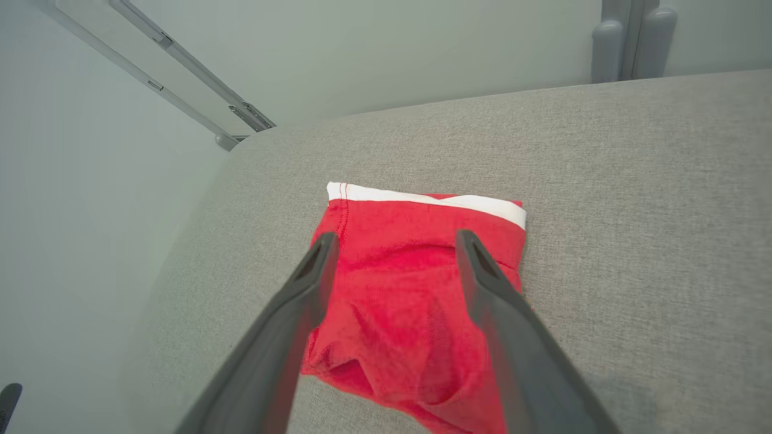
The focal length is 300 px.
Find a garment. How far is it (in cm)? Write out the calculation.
Pixel: (398, 290)
Edge pixels: (403, 412), (423, 194)
Span in the image = √((423 − 403)² + (412 − 194)²) = 219 px
Real span ≈ 13.9 cm
Distance = focal length × real span / span in the image = 300 × 13.9 / 219 = 19.0 cm
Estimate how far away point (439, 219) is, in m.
0.207
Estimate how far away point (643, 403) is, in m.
0.152
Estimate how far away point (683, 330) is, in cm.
15.8
